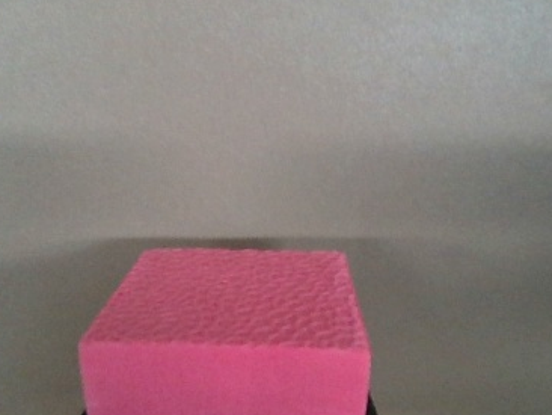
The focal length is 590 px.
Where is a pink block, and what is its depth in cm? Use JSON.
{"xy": [226, 358], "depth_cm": 11.6}
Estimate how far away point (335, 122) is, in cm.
21.4
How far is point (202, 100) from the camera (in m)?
0.208
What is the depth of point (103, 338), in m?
0.118
